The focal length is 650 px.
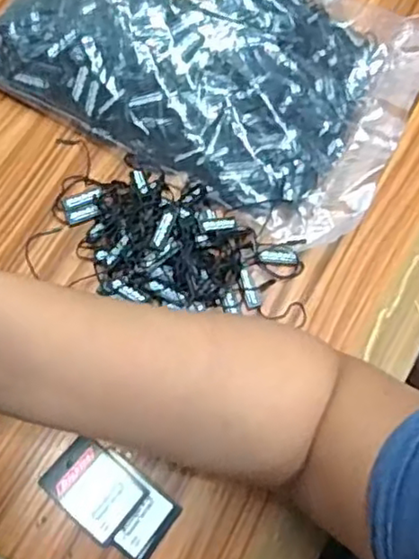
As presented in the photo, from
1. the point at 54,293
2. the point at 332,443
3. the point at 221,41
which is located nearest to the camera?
the point at 54,293

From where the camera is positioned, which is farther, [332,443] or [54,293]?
[332,443]

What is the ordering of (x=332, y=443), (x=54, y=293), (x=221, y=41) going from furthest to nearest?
(x=221, y=41) > (x=332, y=443) > (x=54, y=293)

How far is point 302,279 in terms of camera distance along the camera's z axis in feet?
1.387

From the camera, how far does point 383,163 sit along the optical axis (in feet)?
1.399

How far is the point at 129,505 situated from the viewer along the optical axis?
0.372m

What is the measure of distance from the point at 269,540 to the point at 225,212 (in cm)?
19.9

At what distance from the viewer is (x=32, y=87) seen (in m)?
0.422

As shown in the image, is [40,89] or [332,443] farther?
[40,89]

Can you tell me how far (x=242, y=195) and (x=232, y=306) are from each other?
0.071 m

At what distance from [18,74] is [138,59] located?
0.084m

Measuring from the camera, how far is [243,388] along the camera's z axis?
290 mm

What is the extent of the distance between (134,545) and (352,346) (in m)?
0.176

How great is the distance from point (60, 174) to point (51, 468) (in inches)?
7.35

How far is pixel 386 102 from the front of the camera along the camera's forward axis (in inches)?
17.27

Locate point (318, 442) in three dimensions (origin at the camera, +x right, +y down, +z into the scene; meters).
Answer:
(0.049, 0.073, 0.302)

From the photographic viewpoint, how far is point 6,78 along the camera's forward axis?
16.72 inches

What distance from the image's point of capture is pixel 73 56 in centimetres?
40.8

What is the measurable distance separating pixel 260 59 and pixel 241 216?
0.335ft

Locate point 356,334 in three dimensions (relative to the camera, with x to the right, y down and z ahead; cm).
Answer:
(9.3, 3.4, 41.8)

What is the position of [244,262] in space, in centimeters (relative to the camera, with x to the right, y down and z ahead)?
(2.2, -1.2, 41.9)

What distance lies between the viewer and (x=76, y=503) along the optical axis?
1.214 ft
